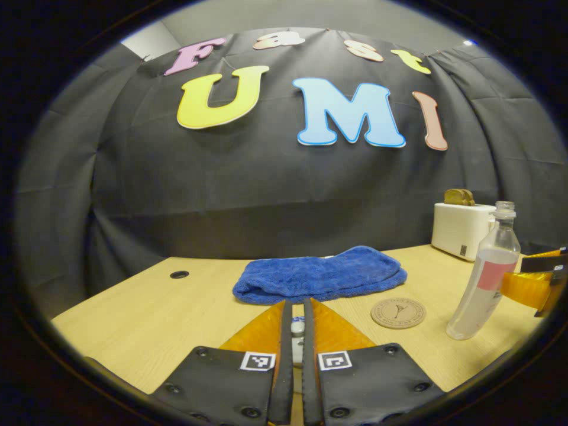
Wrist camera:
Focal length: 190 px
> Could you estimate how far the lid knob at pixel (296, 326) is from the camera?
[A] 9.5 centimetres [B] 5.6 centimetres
[A]
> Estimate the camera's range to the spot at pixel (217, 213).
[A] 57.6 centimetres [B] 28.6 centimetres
[A]
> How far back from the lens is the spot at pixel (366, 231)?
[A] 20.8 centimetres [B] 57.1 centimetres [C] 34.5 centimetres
[B]
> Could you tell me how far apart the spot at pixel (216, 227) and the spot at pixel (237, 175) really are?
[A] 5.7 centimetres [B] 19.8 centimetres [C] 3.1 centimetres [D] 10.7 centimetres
[B]
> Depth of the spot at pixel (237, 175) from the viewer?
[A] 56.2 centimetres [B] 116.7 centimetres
[A]
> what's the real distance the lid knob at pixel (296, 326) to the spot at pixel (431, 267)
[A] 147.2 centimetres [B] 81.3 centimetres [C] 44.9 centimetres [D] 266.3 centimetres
[C]
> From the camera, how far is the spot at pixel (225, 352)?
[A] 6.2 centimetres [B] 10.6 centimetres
[A]
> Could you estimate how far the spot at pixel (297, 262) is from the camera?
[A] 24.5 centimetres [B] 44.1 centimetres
[B]
